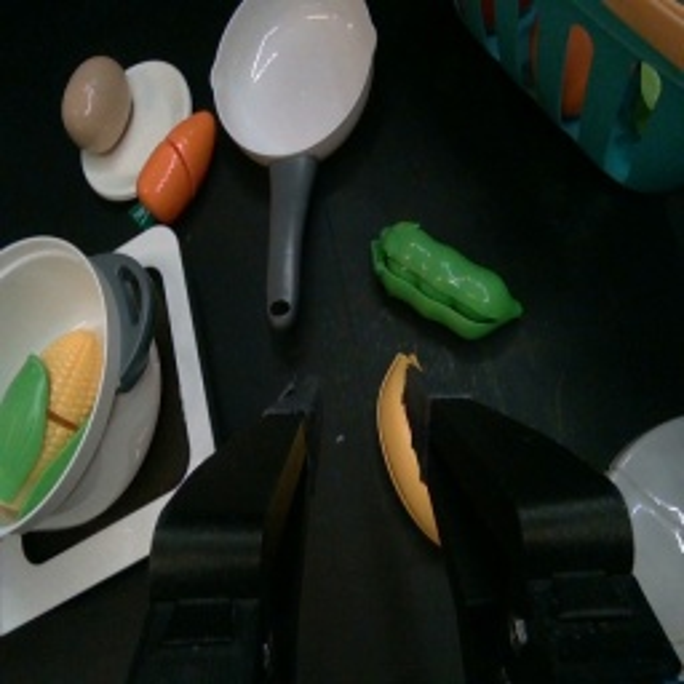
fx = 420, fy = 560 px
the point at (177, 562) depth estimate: 7.0 centimetres
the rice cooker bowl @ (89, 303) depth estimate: 24.5 centimetres
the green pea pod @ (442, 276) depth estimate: 23.8 centimetres
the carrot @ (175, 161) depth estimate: 29.9 centimetres
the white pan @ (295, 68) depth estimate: 31.8 centimetres
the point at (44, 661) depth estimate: 25.4 centimetres
